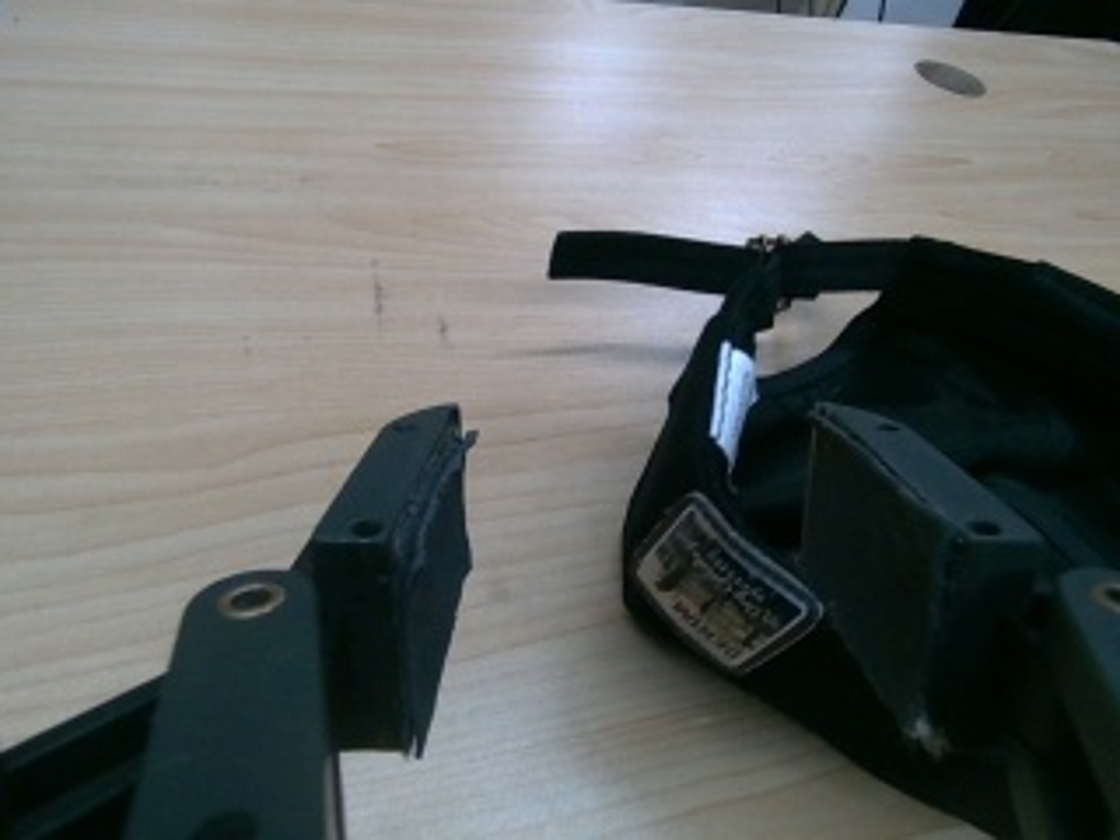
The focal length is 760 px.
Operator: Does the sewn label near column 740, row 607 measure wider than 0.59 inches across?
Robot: Yep
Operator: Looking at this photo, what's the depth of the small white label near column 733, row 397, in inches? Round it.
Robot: 6 inches
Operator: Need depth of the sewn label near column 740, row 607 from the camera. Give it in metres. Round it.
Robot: 0.14 metres
